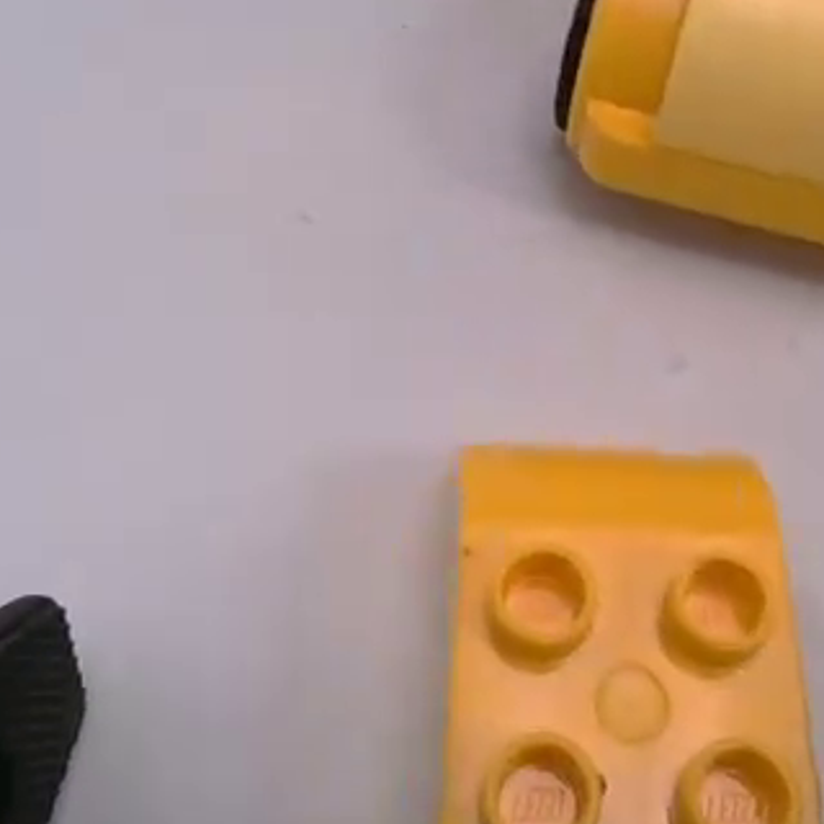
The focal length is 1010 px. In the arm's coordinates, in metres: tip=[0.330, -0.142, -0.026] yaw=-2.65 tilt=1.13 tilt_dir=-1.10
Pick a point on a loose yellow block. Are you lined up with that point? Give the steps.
Loose yellow block: pixel (629, 778)
Spot straight below the gripper: (562, 650)
Error right in the picture ≈ 0.005 m
Error up in the picture ≈ -0.013 m
Picture right, in the arm's axes = (cos(yaw), sin(yaw)) = (cos(-2.65), sin(-2.65)) = (-0.882, -0.472)
Picture up, in the arm's axes = (-sin(yaw), cos(yaw)) = (0.472, -0.882)
Move = error right · picture right + error up · picture up = 0.005 · (-0.882, -0.472) + (-0.013) · (0.472, -0.882) = (-0.011, 0.009) m
Goal = tip + move = (0.330, -0.142) + (-0.011, 0.009) = (0.319, -0.133) m
Length of the move = √((-0.011)² + 0.009²) = 0.014 m
Lined up (within 0.02 m)? 0.014 < 0.02, so yes
